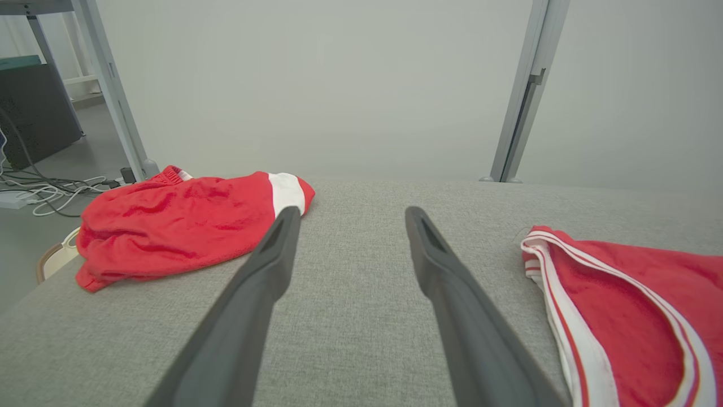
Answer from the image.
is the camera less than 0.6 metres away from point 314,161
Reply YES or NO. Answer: NO
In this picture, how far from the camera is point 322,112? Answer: Roughly 68.5 centimetres from the viewpoint.
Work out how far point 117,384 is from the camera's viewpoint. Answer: Point 117,384 sits about 17.3 centimetres away.
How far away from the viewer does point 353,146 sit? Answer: 72.2 centimetres or so.
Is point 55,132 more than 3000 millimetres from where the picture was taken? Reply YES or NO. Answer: NO
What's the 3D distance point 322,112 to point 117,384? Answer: About 61.7 centimetres apart.
